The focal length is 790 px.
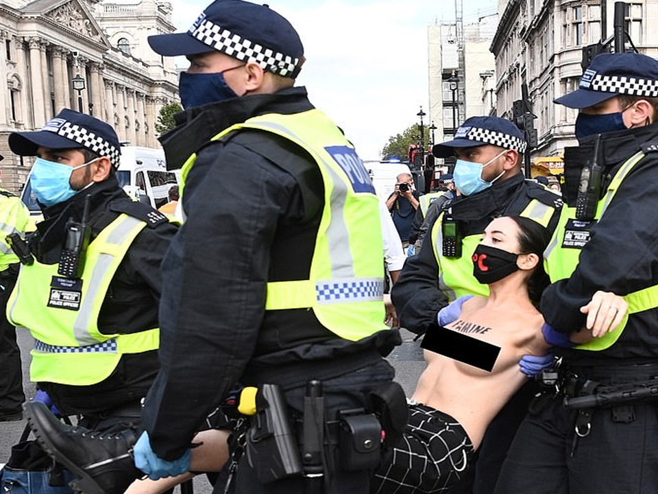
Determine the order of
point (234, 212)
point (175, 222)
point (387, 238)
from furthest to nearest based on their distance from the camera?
point (387, 238)
point (175, 222)
point (234, 212)

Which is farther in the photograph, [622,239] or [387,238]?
[387,238]

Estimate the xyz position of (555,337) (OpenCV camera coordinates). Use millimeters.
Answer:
(830, 333, 2883)

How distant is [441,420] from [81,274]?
1.45 m

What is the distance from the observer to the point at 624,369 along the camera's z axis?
283 cm

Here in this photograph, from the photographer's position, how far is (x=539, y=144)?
5552 cm

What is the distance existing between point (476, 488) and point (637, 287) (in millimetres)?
1402

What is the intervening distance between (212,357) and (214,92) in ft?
2.60

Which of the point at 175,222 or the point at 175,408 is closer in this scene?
the point at 175,408

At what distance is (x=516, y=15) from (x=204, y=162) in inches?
2634

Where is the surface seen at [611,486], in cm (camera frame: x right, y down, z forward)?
(100, 84, 277)

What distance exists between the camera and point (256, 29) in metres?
2.20

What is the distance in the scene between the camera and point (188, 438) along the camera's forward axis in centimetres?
206

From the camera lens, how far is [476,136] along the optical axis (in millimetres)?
4639

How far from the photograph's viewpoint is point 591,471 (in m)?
2.80

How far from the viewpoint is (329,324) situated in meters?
2.11

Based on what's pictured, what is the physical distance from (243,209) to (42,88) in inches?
3297

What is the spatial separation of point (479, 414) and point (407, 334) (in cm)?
734

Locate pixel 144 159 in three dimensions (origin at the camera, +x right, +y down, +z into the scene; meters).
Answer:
(-4.80, -2.27, 20.52)

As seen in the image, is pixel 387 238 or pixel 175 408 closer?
pixel 175 408

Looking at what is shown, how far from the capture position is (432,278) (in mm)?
4250

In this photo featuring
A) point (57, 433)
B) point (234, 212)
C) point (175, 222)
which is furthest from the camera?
point (175, 222)

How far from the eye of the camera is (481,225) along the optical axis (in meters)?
4.19
